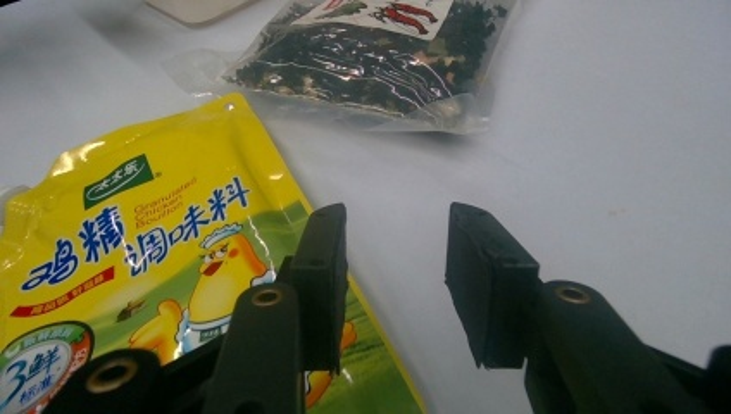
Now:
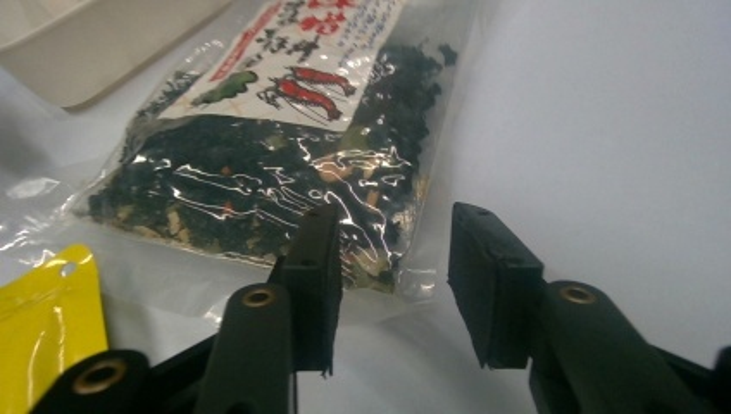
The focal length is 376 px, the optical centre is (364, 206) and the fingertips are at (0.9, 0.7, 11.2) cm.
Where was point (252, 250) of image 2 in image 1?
[365, 102]
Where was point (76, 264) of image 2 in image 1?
[237, 104]
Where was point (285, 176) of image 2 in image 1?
[390, 60]
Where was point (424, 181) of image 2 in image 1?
[482, 75]
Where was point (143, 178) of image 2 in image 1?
[286, 55]
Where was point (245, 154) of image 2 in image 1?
[362, 46]
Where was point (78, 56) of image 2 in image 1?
out of view
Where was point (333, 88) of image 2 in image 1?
[422, 17]
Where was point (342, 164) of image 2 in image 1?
[429, 56]
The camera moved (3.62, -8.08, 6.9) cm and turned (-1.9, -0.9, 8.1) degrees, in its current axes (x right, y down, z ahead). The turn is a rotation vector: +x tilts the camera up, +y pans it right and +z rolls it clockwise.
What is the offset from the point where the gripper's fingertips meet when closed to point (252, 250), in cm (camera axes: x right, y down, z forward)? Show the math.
In image 1: (365, 102)
Lens distortion: small
Corrected for the turn = (365, 102) rotated by (1.9, 0.9, -8.1) degrees = (355, 89)
Disparity in y = 89 - 250 = -161 px
Pixels from centre = 89 - 206 = -117 px
Depth = (focal length * move down - pixels from centre * move ahead) / disparity = (376 * (-8.08) - (-117) * 6.9) / (-161) = (-3038.08 - (-807.3)) / (-161) = -2230.78 / (-161) = 13.9 cm
Right of the camera = (x - centre x) * depth / focal length = (252 - 364) * 13.9 / 376 = -4.1 cm
Down from the camera = (y - centre y) * depth / focal length = (250 - 206) * 13.9 / 376 = 1.6 cm
From the fingertips = (right, down, depth) - fingertips = (-4.1, 1.6, 13.9) - (0.9, 0.7, 11.2) = (-5.0, 0.9, 2.7) cm
If I closed now, would that point be between the fingertips? no
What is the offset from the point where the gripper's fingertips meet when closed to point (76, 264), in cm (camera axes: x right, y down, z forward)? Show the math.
In image 1: (237, 104)
Lens distortion: small
Corrected for the turn = (237, 104) rotated by (1.9, 0.9, -8.1) degrees = (228, 110)
Disparity in y = 110 - 264 = -154 px
Pixels from centre = 110 - 206 = -96 px
Depth = (focal length * move down - pixels from centre * move ahead) / disparity = (376 * (-8.08) - (-96) * 6.9) / (-154) = (-3038.08 - (-662.4)) / (-154) = -2375.68 / (-154) = 15.4 cm
Right of the camera = (x - centre x) * depth / focal length = (76 - 364) * 15.4 / 376 = -11.8 cm
Down from the camera = (y - centre y) * depth / focal length = (264 - 206) * 15.4 / 376 = 2.4 cm
From the fingertips = (right, down, depth) - fingertips = (-11.8, 2.4, 15.4) - (0.9, 0.7, 11.2) = (-12.7, 1.7, 4.2) cm
If I closed now, would that point be between the fingertips? no
